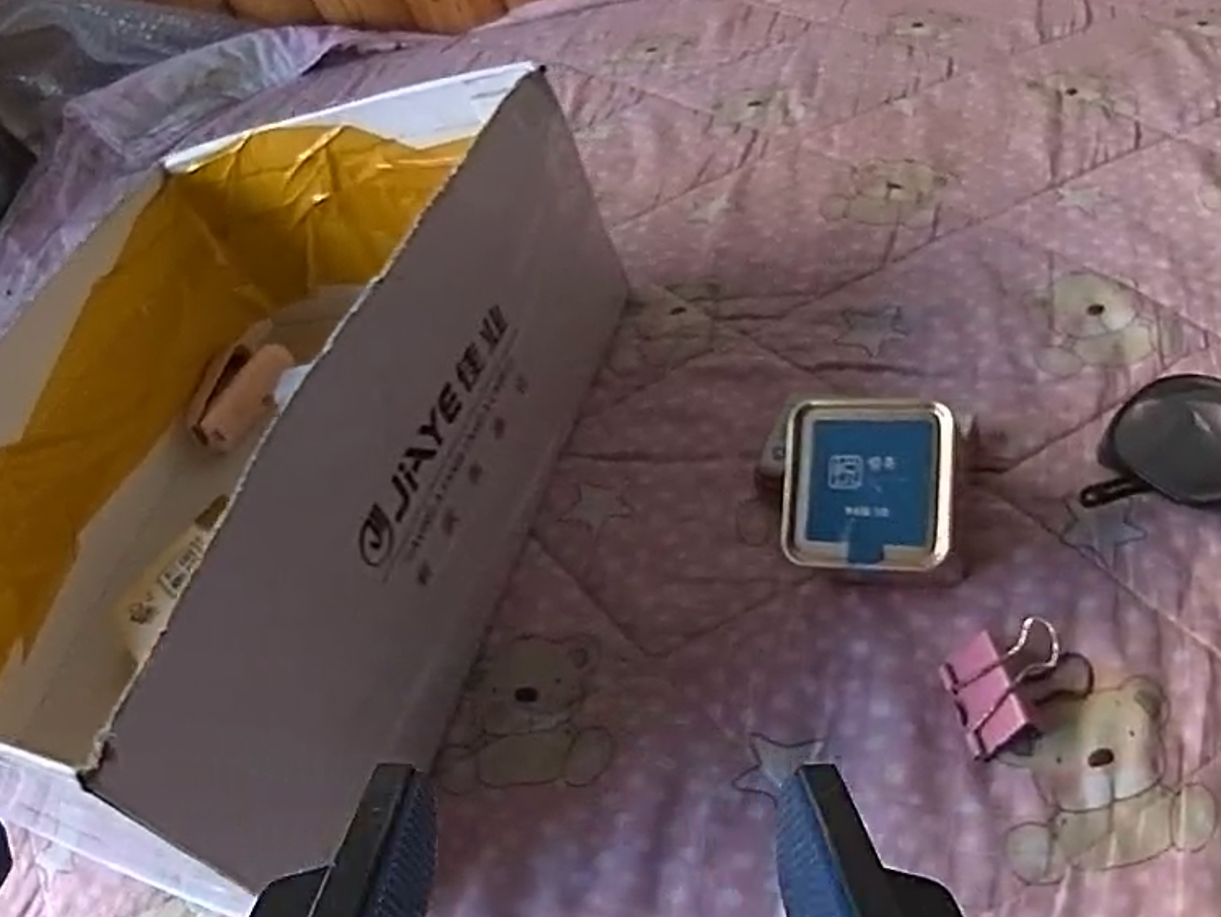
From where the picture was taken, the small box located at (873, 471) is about 0.268m away.
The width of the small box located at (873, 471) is 0.048m.
